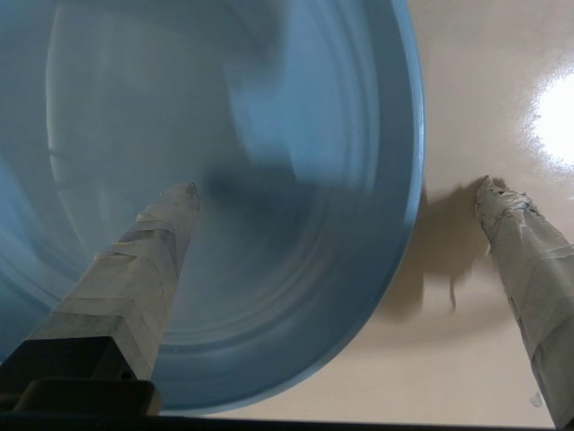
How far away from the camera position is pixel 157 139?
0.184 m

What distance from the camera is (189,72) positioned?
7.05 inches

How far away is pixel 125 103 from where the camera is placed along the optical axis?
0.598 ft

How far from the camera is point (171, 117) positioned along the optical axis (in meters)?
0.182

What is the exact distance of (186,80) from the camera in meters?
0.180
